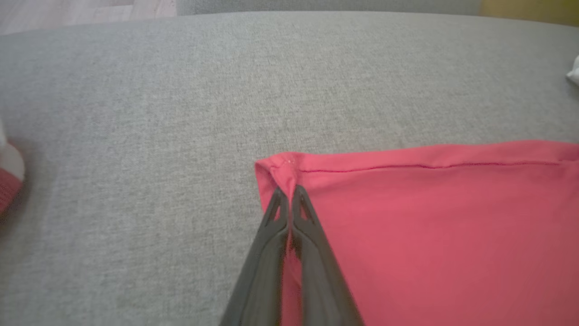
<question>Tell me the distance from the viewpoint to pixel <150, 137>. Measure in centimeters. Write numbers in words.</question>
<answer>twelve centimetres</answer>
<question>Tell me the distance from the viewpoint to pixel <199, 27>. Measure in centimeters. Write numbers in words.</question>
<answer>eighteen centimetres</answer>
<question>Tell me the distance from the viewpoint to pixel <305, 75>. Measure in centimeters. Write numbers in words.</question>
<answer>fifteen centimetres</answer>
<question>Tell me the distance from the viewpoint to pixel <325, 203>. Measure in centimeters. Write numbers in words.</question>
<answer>eleven centimetres</answer>
